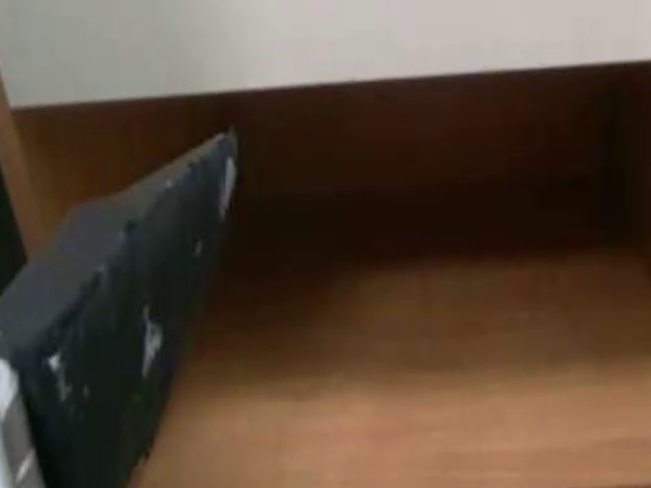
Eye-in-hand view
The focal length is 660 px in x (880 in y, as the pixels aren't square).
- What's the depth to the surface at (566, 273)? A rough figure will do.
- 52 cm
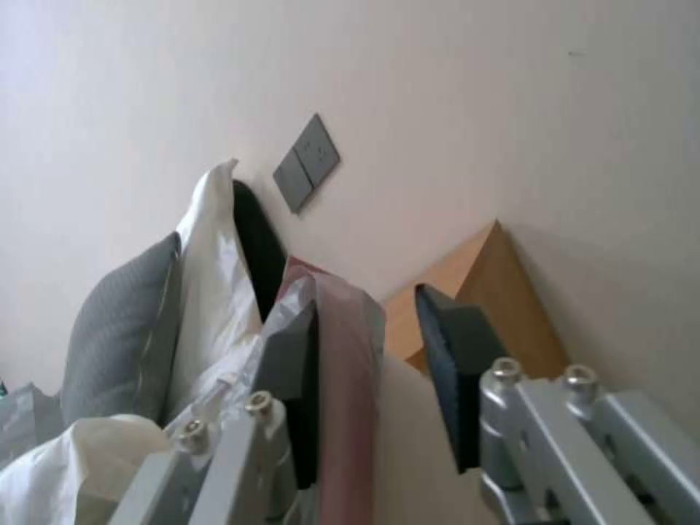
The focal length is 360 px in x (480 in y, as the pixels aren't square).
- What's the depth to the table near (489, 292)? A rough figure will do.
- 48 cm
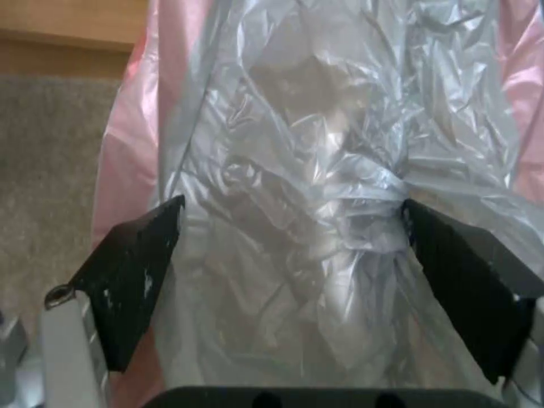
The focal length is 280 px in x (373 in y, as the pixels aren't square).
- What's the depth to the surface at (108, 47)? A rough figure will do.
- 36 cm
